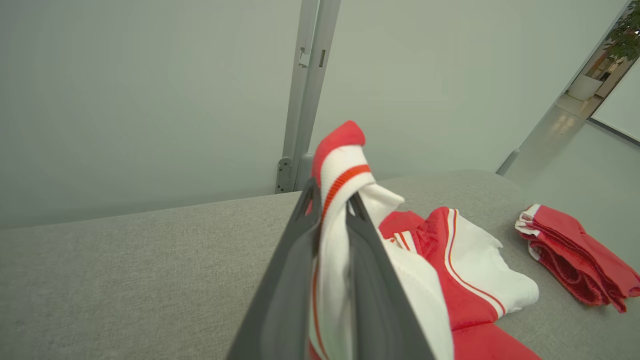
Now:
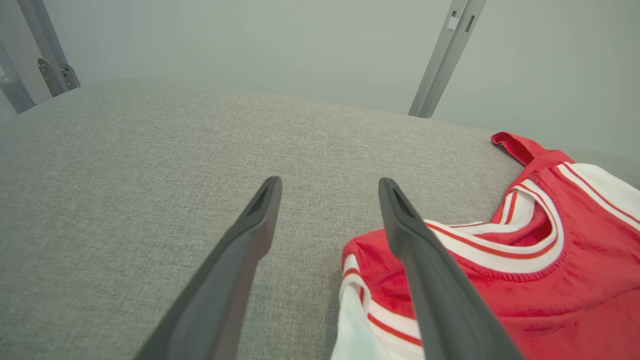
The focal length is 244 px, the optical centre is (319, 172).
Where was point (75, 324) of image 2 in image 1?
out of view
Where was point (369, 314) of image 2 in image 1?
out of view
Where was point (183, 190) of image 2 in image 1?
out of view
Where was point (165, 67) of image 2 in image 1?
out of view
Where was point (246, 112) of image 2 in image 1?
out of view
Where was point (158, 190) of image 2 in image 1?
out of view
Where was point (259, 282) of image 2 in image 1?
out of view
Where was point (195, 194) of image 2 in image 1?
out of view
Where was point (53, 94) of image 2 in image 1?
out of view
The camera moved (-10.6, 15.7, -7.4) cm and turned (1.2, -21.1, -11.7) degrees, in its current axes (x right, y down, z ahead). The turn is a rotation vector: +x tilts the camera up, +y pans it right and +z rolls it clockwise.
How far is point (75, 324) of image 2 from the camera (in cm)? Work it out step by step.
Match in image 1: out of view, so can't triangulate
Depth by eye ≈ 12.0 cm
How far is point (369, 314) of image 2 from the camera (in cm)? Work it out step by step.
Match in image 1: out of view, so can't triangulate
Depth by eye ≈ 13.8 cm
